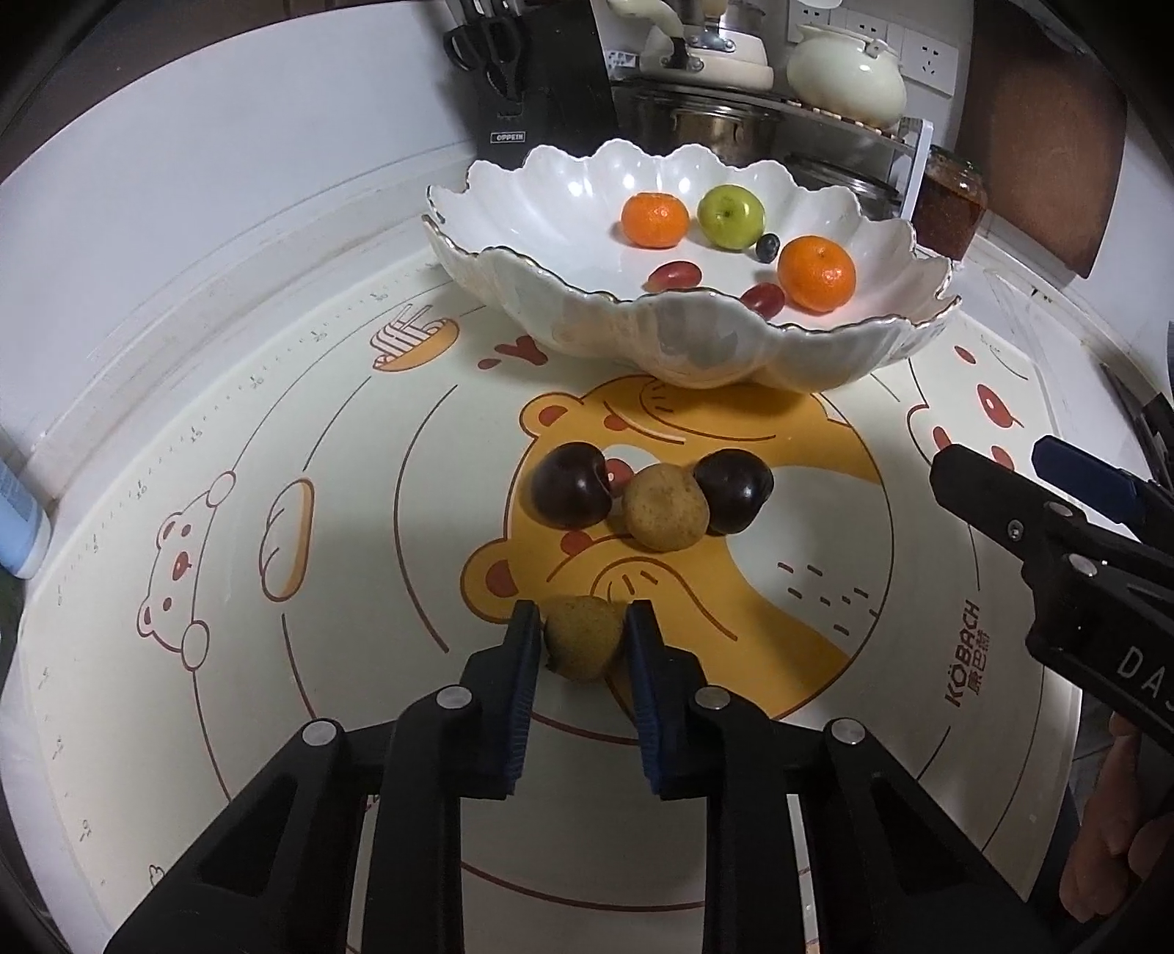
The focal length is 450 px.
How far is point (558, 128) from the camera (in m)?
0.32
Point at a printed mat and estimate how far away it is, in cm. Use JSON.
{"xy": [294, 368], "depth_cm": 21.4}
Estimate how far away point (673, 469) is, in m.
0.13
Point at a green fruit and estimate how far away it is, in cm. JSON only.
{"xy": [731, 217], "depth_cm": 24.4}
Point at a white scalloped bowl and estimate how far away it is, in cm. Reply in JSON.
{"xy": [573, 294], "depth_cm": 12.8}
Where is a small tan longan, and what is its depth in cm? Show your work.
Pixel: (580, 637)
Endpoints: (575, 682), (584, 595)
Size in pixels = √((584 − 575)² + (682 − 595)²) = 87 px
Physical size ≈ 2.3 cm
Depth = focal length × physical size / size in pixels = 450 × 2.3 / 87 = 11.9 cm
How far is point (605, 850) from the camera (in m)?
0.09
